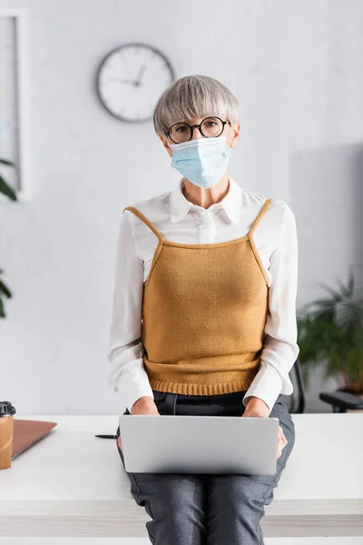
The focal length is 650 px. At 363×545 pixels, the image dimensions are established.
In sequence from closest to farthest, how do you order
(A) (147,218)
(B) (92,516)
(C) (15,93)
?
(B) (92,516)
(A) (147,218)
(C) (15,93)

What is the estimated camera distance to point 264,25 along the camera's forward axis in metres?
2.89

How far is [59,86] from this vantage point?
289cm

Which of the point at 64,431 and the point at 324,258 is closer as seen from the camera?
the point at 64,431

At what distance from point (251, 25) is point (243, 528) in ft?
7.80

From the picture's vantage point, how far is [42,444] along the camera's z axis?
4.85 feet

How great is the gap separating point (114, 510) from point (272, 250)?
62 centimetres

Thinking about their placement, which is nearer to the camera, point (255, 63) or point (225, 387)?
point (225, 387)

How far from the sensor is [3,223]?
292cm

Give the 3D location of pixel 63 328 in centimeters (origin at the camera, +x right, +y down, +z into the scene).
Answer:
(-54, 25, 295)

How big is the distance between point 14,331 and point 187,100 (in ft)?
6.27

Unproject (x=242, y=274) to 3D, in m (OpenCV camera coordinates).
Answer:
(0.13, 0.00, 1.35)

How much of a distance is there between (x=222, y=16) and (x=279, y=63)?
325 mm

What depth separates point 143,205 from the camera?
147 centimetres

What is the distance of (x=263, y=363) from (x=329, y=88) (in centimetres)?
192

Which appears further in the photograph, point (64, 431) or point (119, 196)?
point (119, 196)

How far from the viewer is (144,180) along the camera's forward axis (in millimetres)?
2924

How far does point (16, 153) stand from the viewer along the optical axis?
114 inches

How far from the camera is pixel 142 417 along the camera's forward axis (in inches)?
43.3

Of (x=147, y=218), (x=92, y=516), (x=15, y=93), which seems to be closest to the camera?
(x=92, y=516)

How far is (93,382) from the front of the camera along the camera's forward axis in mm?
2967

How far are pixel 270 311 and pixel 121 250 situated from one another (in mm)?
359

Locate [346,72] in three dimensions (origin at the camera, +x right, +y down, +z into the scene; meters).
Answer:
(0.74, -0.90, 2.93)
